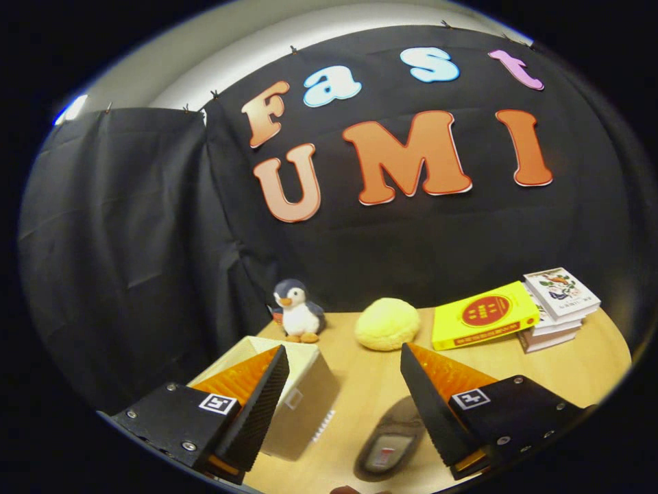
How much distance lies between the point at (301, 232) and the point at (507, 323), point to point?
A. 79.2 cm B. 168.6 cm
A
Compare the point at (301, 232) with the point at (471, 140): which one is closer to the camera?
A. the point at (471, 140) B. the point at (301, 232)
A
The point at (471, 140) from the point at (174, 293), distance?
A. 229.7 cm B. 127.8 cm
B
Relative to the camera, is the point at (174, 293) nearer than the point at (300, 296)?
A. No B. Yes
A
